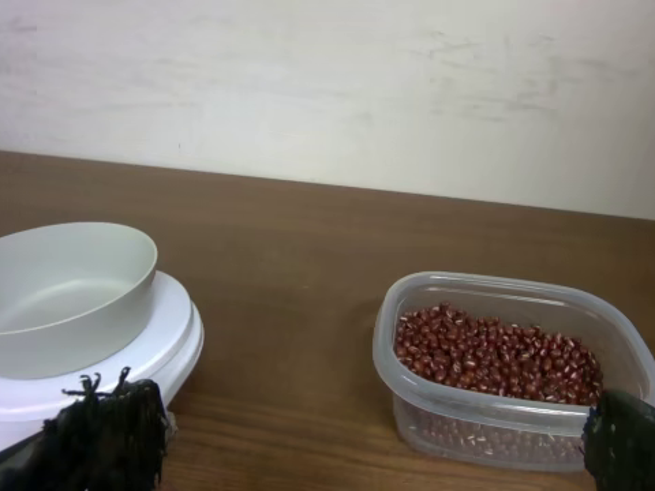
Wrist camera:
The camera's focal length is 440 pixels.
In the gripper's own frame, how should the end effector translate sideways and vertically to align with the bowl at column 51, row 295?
The in-plane displacement from the gripper axis to the bowl at column 51, row 295 amounts to 9.2 in to the left and 3.5 in down.
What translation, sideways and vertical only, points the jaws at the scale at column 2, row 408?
Slide 8.2 in to the left and 4.3 in down.
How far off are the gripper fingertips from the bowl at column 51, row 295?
approx 12.5 in
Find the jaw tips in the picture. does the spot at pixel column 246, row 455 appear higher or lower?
In the picture, the spot at pixel column 246, row 455 appears lower than the jaw tips.
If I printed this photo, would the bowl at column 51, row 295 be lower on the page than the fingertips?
No.
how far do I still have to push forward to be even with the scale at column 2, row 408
The scale at column 2, row 408: 4.2 in.
